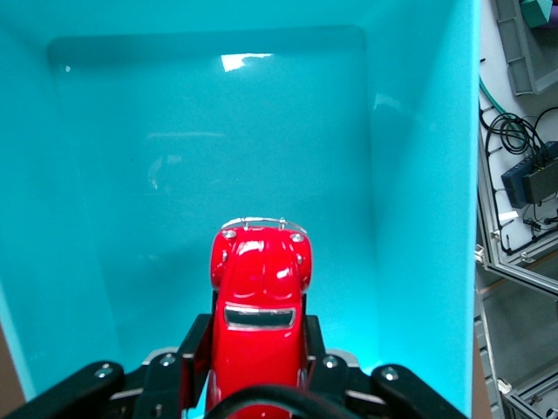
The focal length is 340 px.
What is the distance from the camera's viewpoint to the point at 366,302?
10.55 inches

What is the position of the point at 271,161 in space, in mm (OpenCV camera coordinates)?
(-6, -34, 228)

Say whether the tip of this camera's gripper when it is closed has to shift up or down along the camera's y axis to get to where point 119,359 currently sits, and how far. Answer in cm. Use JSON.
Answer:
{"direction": "down", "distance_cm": 4.1}

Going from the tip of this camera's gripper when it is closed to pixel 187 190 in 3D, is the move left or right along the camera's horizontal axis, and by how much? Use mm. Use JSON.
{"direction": "left", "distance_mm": 50}

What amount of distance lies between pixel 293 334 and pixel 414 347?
0.471 ft

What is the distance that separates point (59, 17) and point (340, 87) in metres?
0.169

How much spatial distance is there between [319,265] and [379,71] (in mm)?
141

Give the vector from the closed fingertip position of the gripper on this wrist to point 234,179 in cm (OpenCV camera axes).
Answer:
(-2.0, -8.1, 6.1)

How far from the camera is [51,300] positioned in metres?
0.173

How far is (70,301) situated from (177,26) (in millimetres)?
170

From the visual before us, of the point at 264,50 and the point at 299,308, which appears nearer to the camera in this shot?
the point at 299,308

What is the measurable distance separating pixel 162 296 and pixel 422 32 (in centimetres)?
22.7

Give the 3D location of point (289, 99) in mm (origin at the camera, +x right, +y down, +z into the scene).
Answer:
(5, -74, 223)

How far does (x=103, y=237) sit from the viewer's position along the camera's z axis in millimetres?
213

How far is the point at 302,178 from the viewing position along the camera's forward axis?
23.6 centimetres

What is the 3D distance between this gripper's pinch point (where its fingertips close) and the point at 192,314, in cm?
8.9

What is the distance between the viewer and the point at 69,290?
0.187 meters

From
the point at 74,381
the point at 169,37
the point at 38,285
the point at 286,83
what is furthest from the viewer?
the point at 286,83

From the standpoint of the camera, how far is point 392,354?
26.4 cm

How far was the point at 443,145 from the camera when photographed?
184 mm

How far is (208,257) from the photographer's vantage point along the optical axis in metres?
0.231

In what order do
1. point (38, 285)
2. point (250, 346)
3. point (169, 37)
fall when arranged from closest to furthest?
1. point (250, 346)
2. point (38, 285)
3. point (169, 37)

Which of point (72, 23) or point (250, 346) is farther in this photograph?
point (72, 23)

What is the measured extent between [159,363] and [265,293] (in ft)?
0.153

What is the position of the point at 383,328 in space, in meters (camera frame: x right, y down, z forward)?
(0.082, 0.094, 0.270)

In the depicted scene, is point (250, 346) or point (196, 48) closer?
point (250, 346)

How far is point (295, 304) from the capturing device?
0.456 feet
